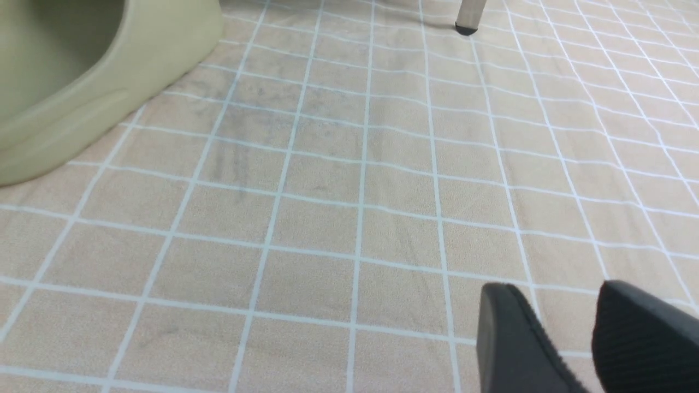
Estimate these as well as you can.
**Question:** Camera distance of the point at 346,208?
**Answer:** Close to 30.9 cm.

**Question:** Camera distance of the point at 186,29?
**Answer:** Close to 38.0 cm.

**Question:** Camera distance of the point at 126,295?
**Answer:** Close to 24.6 cm.

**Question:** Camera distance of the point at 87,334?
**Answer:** Close to 22.9 cm.

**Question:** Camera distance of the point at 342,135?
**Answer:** Close to 36.4 cm.

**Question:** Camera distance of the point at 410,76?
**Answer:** Close to 43.9 cm.

